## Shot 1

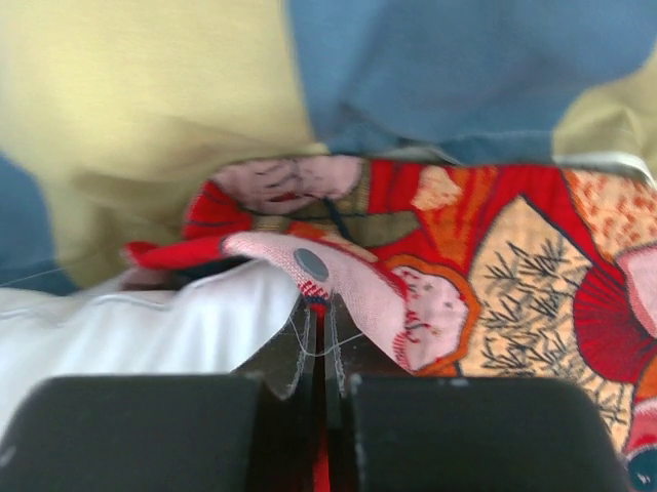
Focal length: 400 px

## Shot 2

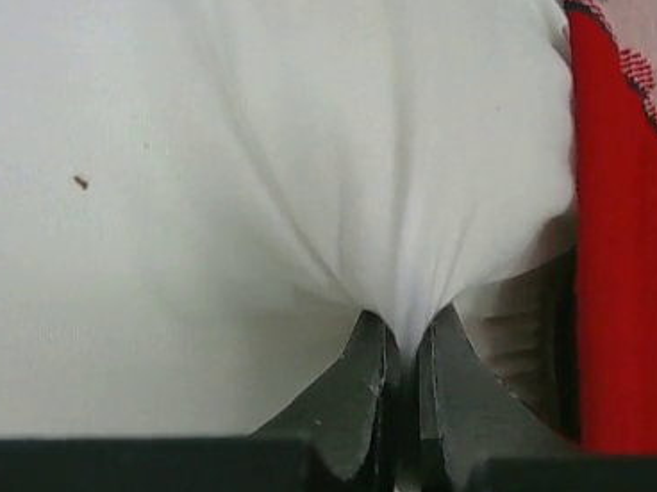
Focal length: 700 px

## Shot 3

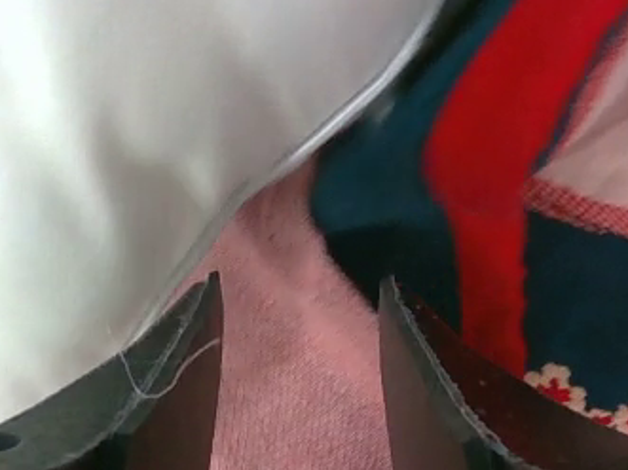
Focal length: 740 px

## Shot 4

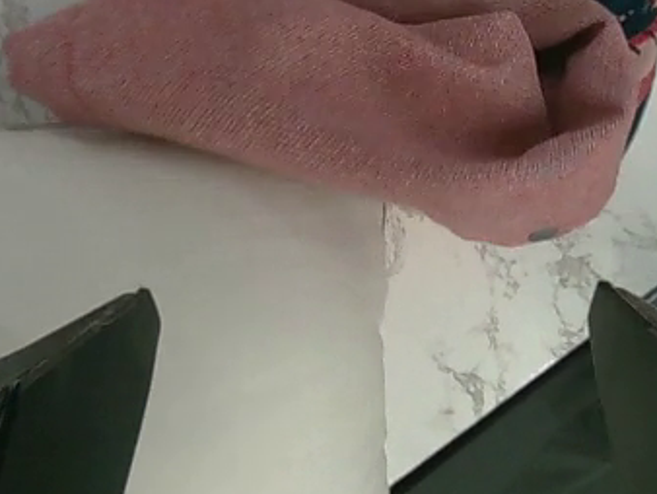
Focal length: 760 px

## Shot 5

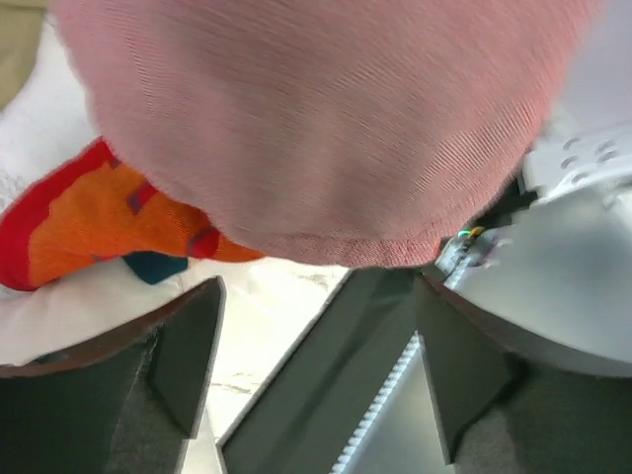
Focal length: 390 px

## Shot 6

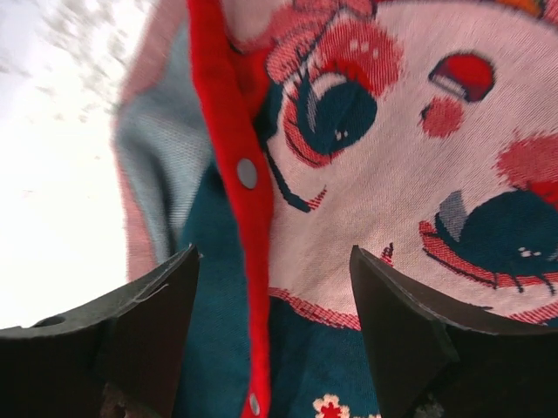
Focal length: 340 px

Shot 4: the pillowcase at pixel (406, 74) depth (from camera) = 241 millimeters.
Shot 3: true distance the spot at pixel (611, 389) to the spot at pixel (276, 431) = 111 millimeters.
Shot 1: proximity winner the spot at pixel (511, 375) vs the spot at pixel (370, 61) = The spot at pixel (370, 61).
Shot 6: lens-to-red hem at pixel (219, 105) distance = 162 millimeters.
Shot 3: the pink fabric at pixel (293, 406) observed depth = 220 millimeters.
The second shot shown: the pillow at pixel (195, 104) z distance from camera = 148 millimeters.
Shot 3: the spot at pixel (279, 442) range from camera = 220 millimeters.
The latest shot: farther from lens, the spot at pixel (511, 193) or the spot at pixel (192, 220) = The spot at pixel (192, 220).
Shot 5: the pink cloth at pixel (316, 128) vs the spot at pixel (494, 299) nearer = The pink cloth at pixel (316, 128).
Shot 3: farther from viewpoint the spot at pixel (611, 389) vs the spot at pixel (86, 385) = The spot at pixel (611, 389).
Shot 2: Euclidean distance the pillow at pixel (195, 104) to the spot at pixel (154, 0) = 23 millimeters.
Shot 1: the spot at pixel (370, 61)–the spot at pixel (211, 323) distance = 131 millimeters.
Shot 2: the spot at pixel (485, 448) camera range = 77 millimeters.
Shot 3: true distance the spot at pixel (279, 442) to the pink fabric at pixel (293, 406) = 11 millimeters.
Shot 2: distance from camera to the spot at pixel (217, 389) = 168 millimeters.
